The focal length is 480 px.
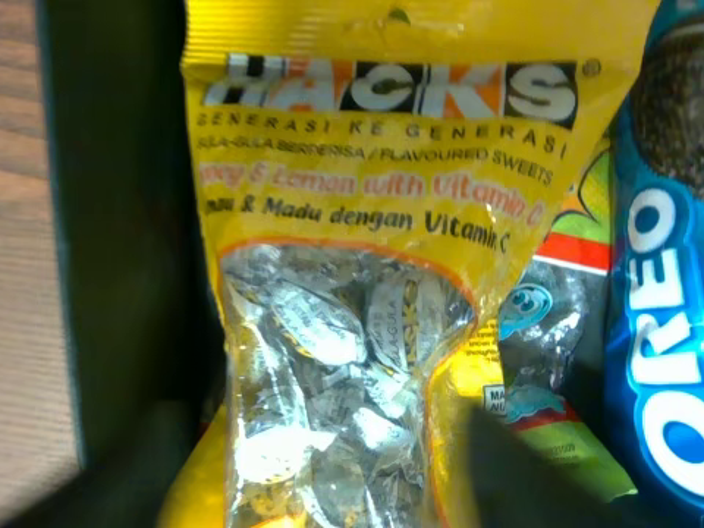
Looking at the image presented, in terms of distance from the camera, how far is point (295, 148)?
0.323 ft

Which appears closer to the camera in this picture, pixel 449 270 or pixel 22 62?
pixel 449 270

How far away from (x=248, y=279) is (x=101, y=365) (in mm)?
48

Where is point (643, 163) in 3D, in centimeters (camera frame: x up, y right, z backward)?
(2.6, 7.6, -13.0)

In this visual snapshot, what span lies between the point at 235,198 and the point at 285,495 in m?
0.06

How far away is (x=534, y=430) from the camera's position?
0.15 metres

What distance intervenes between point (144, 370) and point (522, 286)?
0.12m

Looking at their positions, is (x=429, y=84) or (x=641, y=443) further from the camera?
(x=641, y=443)

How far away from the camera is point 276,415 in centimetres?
9.5

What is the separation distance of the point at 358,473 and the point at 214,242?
0.05 m

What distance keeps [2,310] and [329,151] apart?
169mm

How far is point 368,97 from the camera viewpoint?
4.07 inches

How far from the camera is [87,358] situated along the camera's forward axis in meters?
0.10

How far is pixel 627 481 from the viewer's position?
0.454 ft

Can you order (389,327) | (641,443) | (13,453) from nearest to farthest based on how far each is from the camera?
1. (389,327)
2. (641,443)
3. (13,453)

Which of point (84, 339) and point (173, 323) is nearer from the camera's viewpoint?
point (84, 339)

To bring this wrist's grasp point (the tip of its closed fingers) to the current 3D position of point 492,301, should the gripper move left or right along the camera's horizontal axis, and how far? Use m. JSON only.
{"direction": "right", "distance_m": 0.037}

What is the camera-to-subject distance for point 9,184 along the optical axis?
173 mm

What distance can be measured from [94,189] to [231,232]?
0.04 m

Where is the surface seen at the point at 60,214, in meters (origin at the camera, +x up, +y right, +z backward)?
(0.010, -0.060, -0.093)

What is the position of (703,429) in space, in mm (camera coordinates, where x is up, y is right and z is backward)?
(-44, 94, -135)

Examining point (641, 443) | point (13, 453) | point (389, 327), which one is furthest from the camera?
point (13, 453)

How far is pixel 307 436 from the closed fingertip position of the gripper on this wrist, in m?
0.001

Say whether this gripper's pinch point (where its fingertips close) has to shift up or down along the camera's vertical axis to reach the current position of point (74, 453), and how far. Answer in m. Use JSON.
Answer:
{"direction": "down", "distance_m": 0.049}

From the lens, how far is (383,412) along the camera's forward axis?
0.315ft

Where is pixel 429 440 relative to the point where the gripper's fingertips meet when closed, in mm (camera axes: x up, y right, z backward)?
(0, 23, -1)

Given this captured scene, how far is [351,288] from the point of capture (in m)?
0.09
